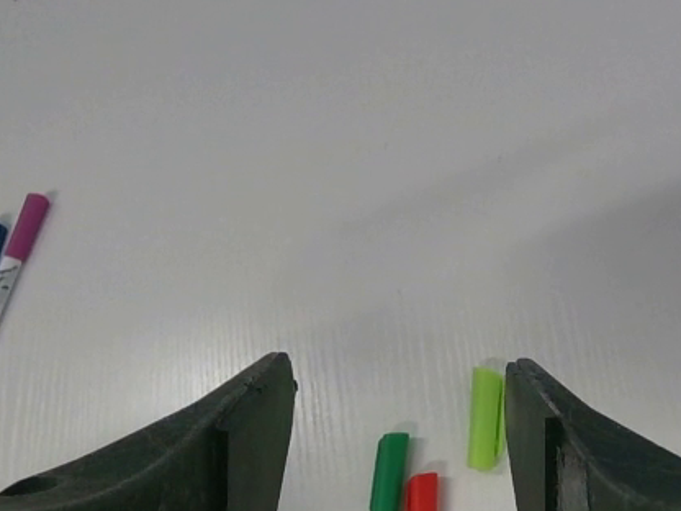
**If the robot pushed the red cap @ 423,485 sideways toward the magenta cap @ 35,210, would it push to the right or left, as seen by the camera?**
left

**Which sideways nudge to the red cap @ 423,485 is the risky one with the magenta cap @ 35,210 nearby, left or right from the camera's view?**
left

